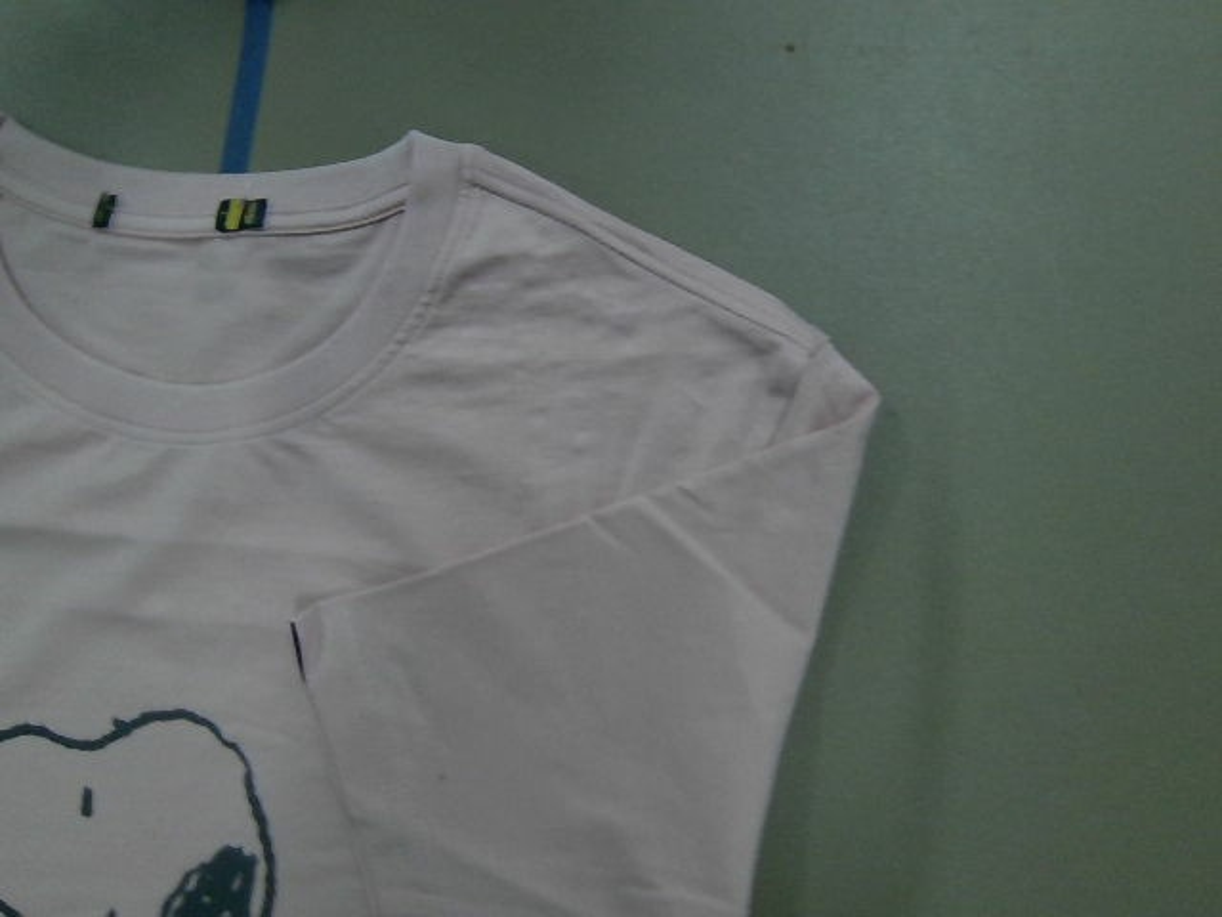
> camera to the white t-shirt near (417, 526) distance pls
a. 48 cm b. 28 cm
b.
